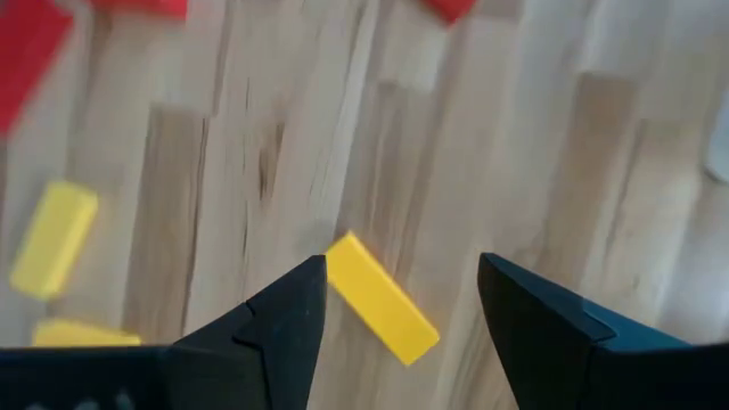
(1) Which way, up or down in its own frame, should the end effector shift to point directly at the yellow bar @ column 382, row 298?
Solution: down
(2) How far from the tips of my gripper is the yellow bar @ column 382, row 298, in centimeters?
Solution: 13.0 centimeters
